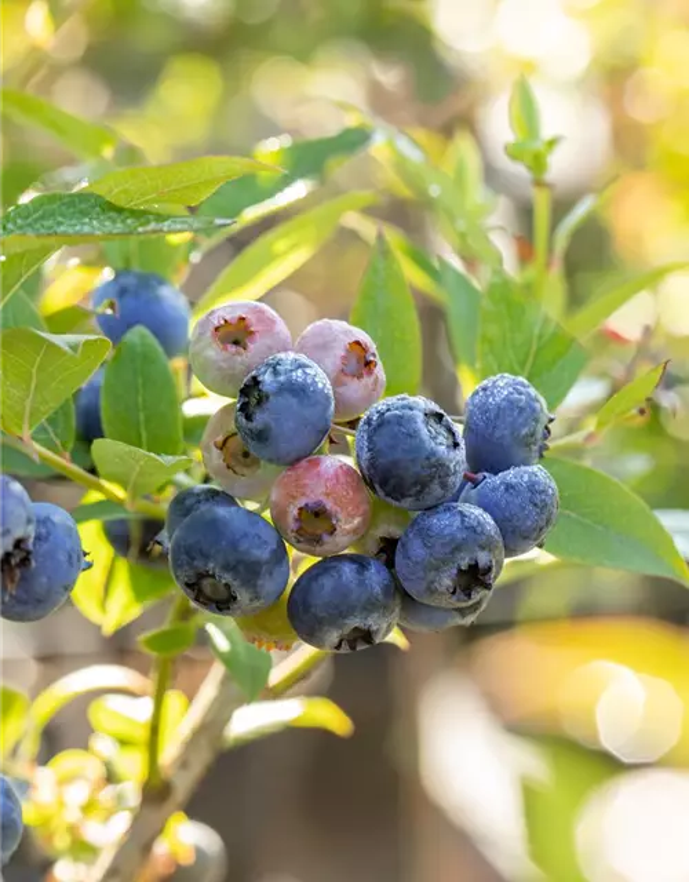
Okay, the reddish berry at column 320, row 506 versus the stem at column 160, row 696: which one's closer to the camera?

reddish berry

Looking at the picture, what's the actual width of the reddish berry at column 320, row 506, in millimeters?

13

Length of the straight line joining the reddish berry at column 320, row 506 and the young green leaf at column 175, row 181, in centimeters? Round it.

4

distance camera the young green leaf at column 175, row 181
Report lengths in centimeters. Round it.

22

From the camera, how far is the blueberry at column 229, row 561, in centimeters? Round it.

22

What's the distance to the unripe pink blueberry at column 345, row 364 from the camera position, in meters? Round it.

0.23

